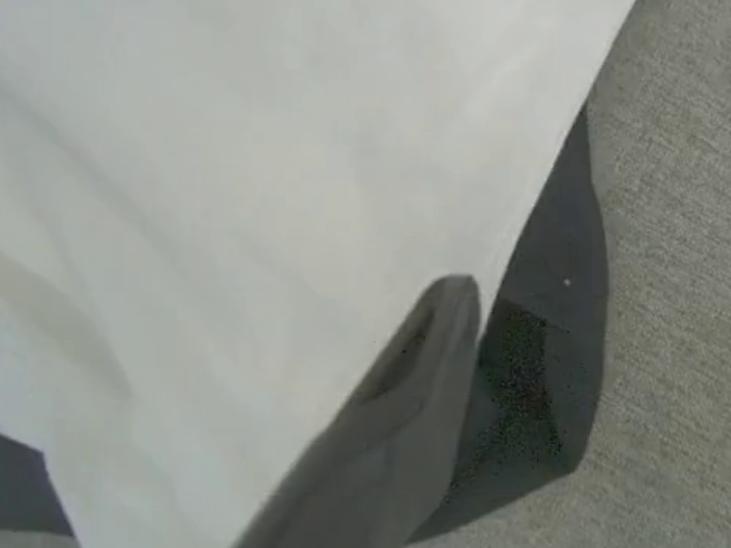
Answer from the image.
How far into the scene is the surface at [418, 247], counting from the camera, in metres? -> Depth: 0.170 m.
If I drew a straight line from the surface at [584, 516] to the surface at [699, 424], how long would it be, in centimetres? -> Roughly 3.3 cm.
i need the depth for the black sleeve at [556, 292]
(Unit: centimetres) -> 16.6 cm from the camera.
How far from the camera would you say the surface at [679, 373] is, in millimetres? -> Close to 163 mm.
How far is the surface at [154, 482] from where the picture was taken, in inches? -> I'd say 7.3 in.
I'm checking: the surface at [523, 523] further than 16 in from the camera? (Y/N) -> N
